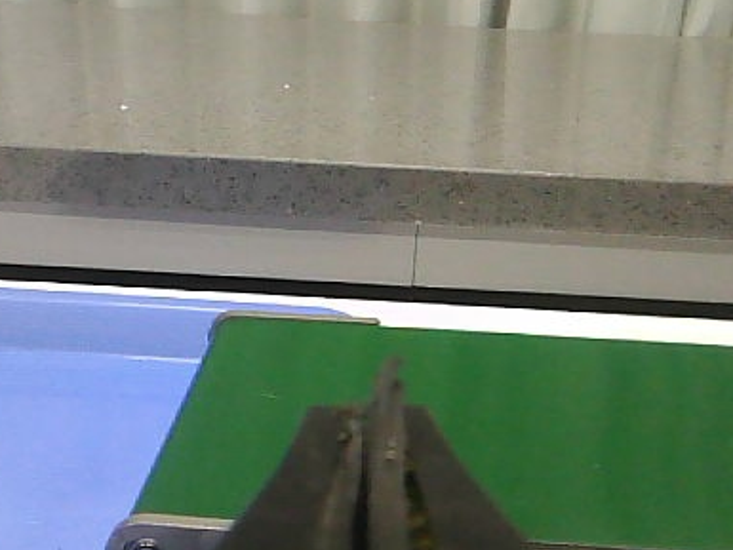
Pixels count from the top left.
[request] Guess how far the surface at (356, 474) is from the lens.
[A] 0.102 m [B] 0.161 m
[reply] A
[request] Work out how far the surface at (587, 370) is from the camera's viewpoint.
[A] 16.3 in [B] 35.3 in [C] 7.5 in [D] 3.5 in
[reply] A
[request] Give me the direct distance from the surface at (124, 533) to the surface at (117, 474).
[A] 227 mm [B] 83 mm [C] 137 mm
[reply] C
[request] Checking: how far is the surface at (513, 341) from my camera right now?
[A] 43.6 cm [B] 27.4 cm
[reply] A
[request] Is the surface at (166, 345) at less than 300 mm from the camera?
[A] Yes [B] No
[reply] B
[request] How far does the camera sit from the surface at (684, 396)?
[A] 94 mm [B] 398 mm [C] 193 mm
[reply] B
